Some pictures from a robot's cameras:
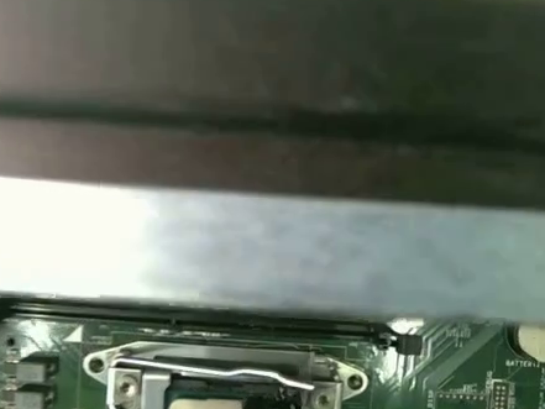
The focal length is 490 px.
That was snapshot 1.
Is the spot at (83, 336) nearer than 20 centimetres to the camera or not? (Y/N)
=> Y
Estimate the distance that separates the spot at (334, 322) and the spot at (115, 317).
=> 7.9 centimetres
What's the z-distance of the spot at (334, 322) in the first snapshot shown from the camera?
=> 17.6 centimetres
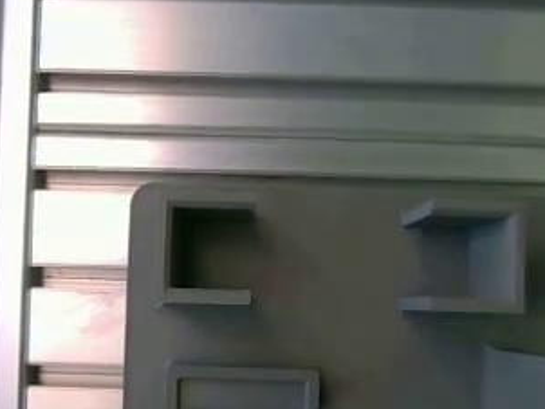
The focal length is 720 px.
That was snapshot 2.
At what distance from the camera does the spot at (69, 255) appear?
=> 28.4 centimetres
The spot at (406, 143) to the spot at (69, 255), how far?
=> 14.4 centimetres
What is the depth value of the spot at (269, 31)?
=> 30.1 centimetres
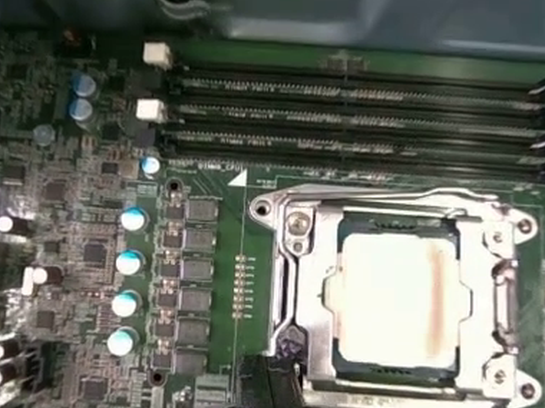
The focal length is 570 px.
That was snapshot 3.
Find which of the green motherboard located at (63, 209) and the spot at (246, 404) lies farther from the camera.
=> The green motherboard located at (63, 209)
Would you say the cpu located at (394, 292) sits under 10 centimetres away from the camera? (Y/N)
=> N
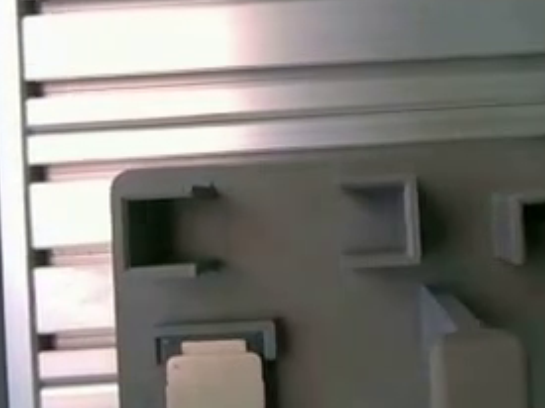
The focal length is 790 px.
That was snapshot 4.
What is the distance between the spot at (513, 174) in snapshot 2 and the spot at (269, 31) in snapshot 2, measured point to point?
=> 11.5 centimetres
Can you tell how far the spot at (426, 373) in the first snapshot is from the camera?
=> 18.3 centimetres
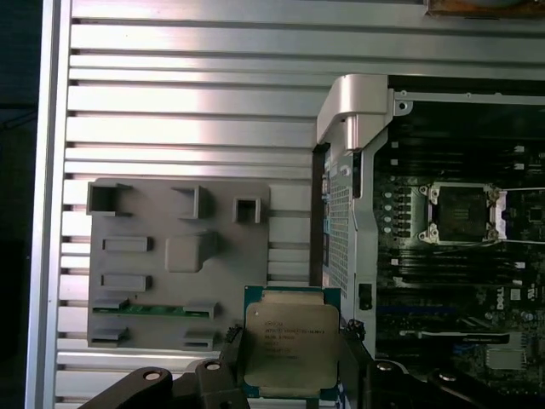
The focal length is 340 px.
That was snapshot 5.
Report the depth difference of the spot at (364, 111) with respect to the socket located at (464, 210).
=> -14.8 centimetres
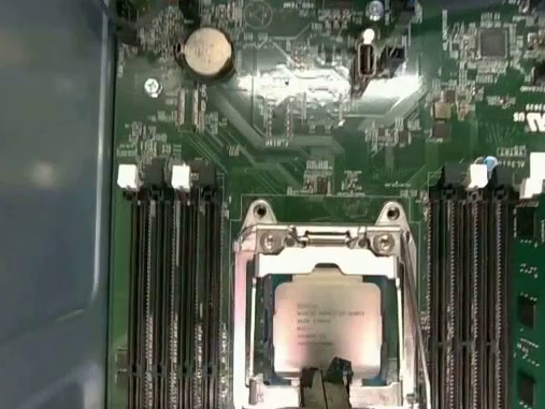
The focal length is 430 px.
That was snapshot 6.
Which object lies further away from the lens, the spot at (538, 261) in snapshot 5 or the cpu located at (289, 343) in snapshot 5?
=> The spot at (538, 261) in snapshot 5
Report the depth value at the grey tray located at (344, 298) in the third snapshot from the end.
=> 36.4 centimetres
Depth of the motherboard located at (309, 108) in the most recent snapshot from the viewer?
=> 18.4 centimetres
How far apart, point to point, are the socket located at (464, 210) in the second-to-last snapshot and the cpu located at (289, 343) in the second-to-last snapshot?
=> 34.0 centimetres
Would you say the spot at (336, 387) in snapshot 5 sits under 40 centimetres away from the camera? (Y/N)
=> Y
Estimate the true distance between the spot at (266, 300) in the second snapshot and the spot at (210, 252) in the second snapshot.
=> 2.9 centimetres
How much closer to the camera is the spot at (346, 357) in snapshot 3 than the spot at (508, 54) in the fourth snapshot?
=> 16.4 centimetres
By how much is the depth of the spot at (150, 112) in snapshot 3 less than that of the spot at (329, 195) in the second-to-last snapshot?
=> 18.3 centimetres
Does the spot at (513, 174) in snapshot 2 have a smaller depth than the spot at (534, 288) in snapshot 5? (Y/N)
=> Y
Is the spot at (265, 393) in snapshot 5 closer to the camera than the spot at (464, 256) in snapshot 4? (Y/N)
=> Y
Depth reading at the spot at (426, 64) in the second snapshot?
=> 30.4 centimetres
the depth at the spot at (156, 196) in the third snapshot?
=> 20.5 centimetres
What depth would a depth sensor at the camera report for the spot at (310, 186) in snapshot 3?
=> 20.8 centimetres
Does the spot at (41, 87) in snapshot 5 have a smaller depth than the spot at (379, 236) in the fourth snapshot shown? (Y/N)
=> N
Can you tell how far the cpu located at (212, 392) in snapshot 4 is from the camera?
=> 35.7 centimetres
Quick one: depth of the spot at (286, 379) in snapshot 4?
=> 36.8 centimetres
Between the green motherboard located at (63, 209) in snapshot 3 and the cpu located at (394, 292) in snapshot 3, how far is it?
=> 12.0 centimetres
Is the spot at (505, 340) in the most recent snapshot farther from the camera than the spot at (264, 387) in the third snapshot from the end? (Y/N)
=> N
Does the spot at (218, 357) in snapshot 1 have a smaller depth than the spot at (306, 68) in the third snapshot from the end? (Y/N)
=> Y
